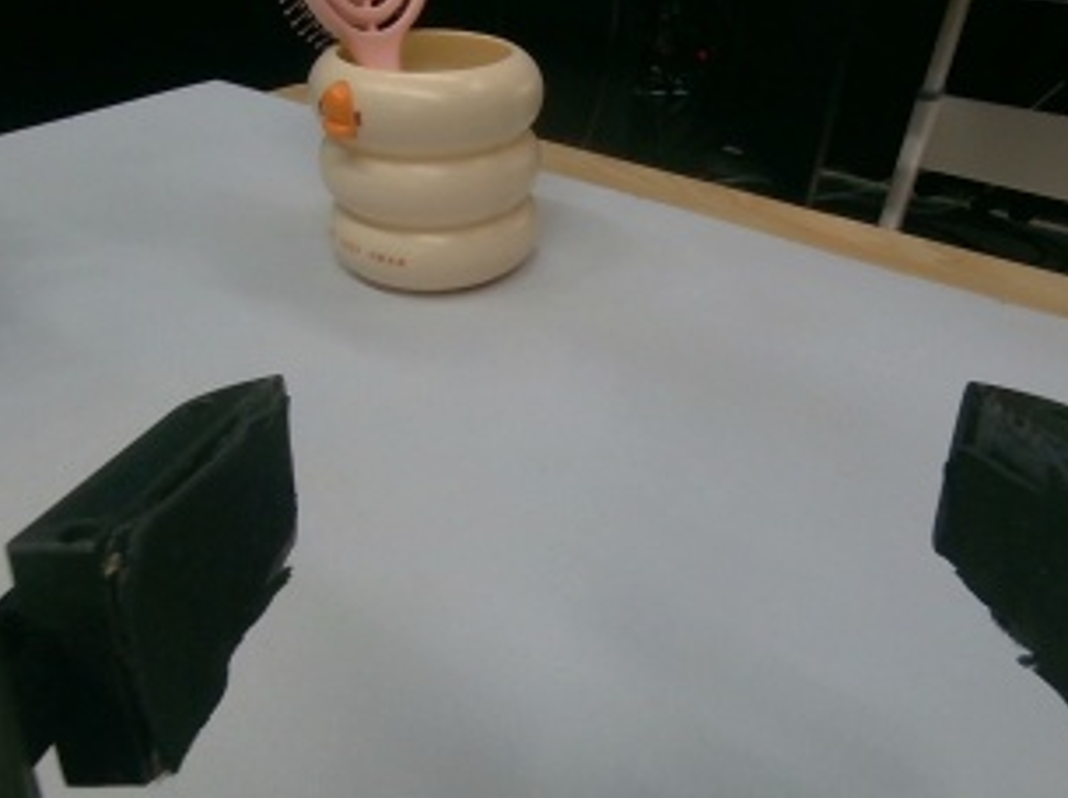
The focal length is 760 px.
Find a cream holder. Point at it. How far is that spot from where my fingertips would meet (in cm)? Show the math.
Where the fingertips would meet: at (598, 421), depth ≈ 11.2 cm
Cream holder: at (428, 159), depth ≈ 31.7 cm
Forward = object depth − fingertip depth = 31.7 − 11.2 = 20.5 cm
Right of the fingertips ≈ -5.4 cm
Down from the fingertips ≈ -9.7 cm
Total distance = √(forward² + right² + down²) = √(20.5² + (-5.4)² + (-9.7)²) = 23.3 cm
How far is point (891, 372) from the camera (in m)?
0.314
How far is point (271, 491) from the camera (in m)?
0.081
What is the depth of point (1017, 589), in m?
0.078
